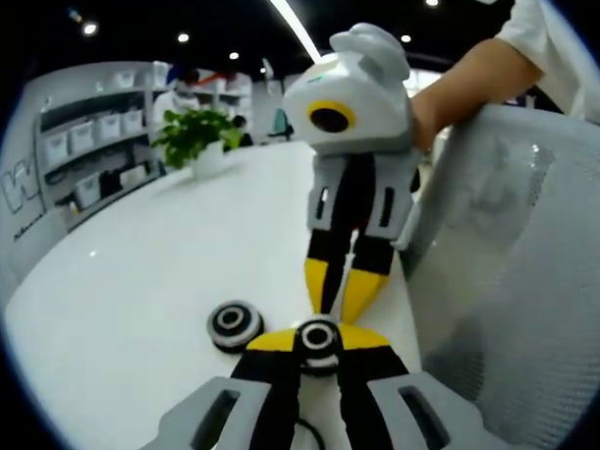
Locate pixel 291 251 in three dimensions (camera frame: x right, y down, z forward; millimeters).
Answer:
(-10, 30, 239)

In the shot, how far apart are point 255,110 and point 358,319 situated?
203.28 inches

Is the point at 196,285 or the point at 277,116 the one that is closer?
the point at 196,285

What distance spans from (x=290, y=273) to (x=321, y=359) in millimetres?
107

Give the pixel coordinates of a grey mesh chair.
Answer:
(521, 286)

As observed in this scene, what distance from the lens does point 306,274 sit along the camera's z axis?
0.489 ft

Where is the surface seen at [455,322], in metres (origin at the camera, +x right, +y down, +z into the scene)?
(0.125, 0.079, 0.121)

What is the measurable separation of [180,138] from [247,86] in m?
4.127

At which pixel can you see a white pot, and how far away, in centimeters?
(210,158), 70.3 centimeters

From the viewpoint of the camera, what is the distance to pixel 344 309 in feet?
0.419

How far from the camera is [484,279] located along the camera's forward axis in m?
0.111

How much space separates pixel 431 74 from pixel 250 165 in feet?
17.555

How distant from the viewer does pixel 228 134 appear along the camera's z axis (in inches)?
25.97

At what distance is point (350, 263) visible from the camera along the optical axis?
208mm

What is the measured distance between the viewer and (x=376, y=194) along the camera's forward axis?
0.413 feet

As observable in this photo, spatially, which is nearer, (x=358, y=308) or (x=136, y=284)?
(x=358, y=308)

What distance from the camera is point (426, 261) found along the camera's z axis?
0.610ft

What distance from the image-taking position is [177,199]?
518 millimetres

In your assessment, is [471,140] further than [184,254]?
No
